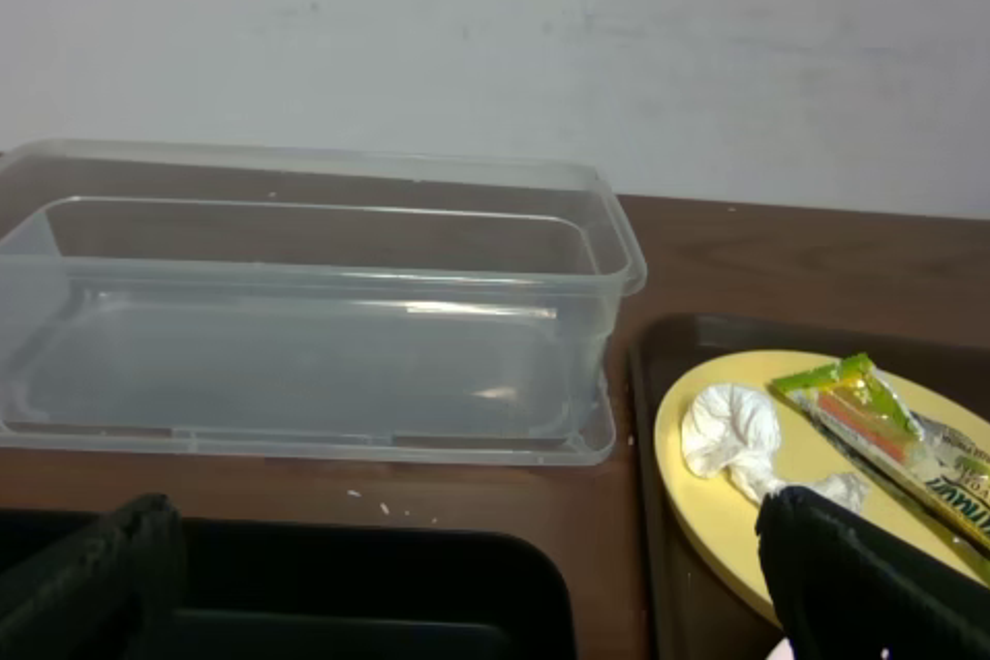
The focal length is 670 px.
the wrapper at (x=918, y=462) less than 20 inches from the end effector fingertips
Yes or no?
Yes
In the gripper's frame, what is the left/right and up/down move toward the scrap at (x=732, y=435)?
12.5 centimetres to the right / 12.8 centimetres down
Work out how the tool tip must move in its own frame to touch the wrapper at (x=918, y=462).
22.0 centimetres to the right / 14.7 centimetres down / 18.4 centimetres forward
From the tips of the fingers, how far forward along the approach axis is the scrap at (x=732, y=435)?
About 18.2 centimetres
